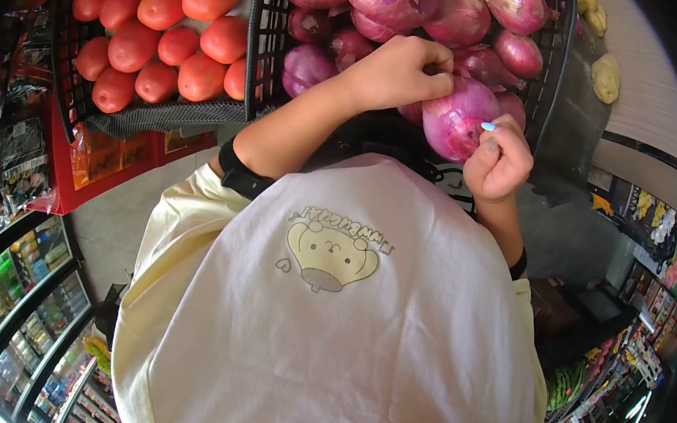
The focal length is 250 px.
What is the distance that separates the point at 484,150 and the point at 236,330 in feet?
0.69

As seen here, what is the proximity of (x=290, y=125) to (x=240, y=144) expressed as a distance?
54 mm

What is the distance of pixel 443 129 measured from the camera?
212 millimetres

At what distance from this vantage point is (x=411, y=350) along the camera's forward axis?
133mm

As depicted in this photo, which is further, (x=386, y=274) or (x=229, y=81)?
(x=229, y=81)

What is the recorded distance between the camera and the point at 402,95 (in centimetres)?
18.5

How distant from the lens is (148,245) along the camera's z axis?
0.648 feet

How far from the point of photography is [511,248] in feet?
0.78

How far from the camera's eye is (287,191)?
18.5 centimetres

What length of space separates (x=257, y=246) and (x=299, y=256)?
29 millimetres

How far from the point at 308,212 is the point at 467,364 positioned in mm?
154

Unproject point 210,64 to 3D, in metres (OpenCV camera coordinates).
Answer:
(-0.172, -0.208, 0.269)

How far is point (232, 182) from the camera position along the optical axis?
0.710 ft

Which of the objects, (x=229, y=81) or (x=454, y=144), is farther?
(x=229, y=81)

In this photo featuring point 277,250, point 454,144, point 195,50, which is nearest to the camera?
point 277,250

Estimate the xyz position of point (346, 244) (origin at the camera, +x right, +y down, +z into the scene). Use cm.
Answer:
(0.5, 2.2, 16.4)

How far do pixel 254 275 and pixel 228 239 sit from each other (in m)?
0.04

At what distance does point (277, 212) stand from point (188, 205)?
109 millimetres

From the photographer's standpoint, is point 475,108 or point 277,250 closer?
point 277,250

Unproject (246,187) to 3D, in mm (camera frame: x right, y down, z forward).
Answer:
(-86, -24, 223)

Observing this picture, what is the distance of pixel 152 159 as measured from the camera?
25.60 inches

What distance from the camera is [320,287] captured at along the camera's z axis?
149 millimetres

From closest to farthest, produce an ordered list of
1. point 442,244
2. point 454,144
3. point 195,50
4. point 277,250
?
point 277,250
point 442,244
point 454,144
point 195,50
